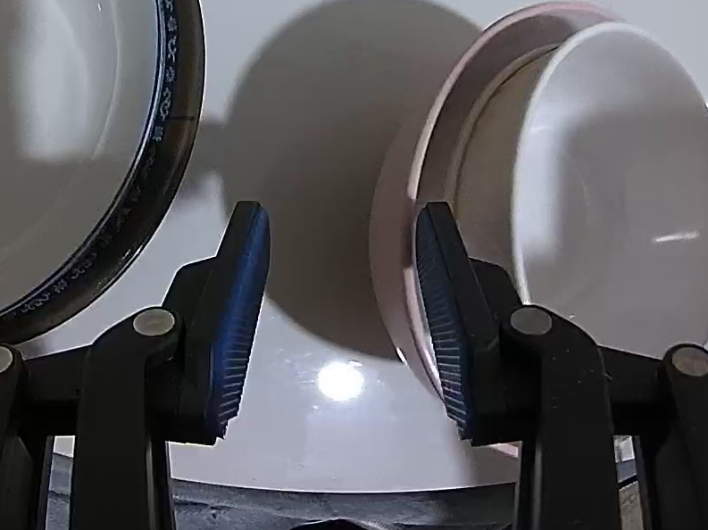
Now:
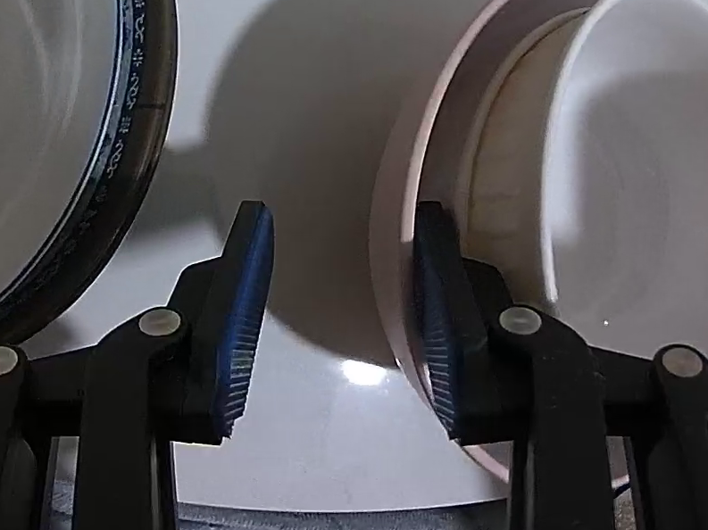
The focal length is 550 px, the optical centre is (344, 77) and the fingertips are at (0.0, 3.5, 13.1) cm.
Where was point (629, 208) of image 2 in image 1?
[597, 221]
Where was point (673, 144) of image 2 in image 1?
[636, 165]
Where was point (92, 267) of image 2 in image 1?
[123, 260]
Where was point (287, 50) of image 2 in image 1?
[296, 74]
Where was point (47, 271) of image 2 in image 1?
[83, 263]
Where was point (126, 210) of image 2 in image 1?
[156, 210]
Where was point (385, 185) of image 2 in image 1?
[384, 194]
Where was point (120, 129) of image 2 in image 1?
[154, 137]
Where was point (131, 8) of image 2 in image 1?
[164, 31]
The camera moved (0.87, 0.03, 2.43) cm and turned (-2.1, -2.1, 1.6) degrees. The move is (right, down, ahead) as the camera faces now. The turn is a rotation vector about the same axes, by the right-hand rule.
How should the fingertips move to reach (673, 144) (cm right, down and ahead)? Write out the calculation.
Match in image 1: (636, 165)
Lens distortion: too large to triangulate
Depth by eye: about 15.7 cm
Right of the camera: about 10.8 cm
Down from the camera: about 2.2 cm
From the fingertips = (right, down, depth) - fingertips = (10.8, 2.2, 15.7) - (0.0, 3.5, 13.1) = (10.8, -1.3, 2.6) cm
Would the fingertips close on that exact spot? no
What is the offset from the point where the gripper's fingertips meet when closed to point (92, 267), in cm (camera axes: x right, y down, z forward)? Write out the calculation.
Match in image 1: (123, 260)
Lens distortion: too large to triangulate
Depth by eye: about 13.3 cm
Right of the camera: about -6.9 cm
Down from the camera: about 5.2 cm
From the fingertips = (right, down, depth) - fingertips = (-6.9, 5.2, 13.3) - (0.0, 3.5, 13.1) = (-6.9, 1.7, 0.2) cm
Would the fingertips close on that exact spot? no
